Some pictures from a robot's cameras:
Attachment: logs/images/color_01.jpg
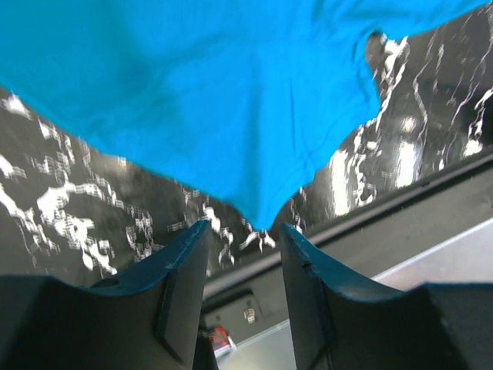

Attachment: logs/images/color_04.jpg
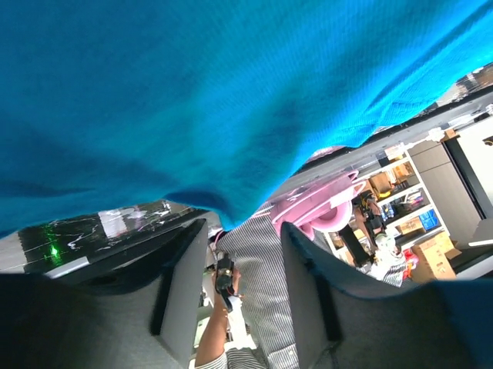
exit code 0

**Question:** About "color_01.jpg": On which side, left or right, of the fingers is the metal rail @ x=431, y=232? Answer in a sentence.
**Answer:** The lateral correction needed for the metal rail @ x=431, y=232 is to the right.

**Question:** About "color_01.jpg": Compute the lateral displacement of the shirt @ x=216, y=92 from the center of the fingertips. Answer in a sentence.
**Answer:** The TCP must translate sideways to align with the shirt @ x=216, y=92, by 2.1 centimeters to the left.

